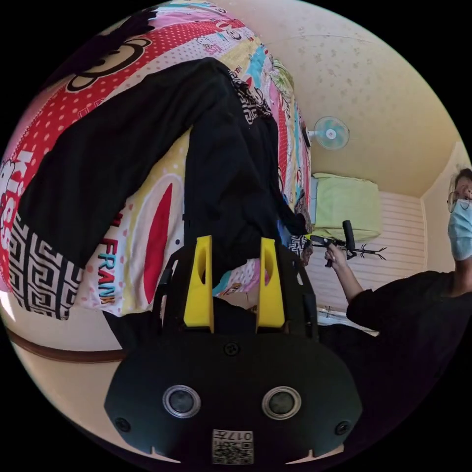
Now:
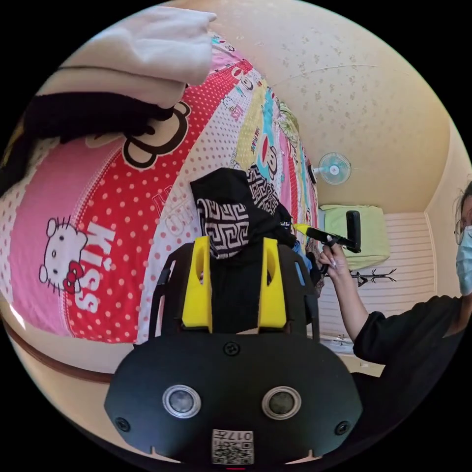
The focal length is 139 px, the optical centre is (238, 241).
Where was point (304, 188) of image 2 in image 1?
[296, 146]
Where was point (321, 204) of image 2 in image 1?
[314, 171]
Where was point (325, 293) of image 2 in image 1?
[313, 263]
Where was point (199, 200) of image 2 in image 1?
moved
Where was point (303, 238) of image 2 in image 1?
[291, 197]
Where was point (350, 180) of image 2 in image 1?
[347, 149]
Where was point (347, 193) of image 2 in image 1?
[343, 163]
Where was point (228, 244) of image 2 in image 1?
moved
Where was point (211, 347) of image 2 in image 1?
on the gripper
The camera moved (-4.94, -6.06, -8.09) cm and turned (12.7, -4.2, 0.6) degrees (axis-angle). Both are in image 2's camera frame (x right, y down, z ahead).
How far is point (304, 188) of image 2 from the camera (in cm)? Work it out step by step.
Same point in image 1: (296, 146)
Lens distortion: too large to triangulate
Depth by eye ≈ 84.4 cm
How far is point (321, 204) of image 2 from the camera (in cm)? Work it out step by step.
Same point in image 1: (314, 171)
Lens distortion: too large to triangulate
Depth by eye ≈ 182.8 cm
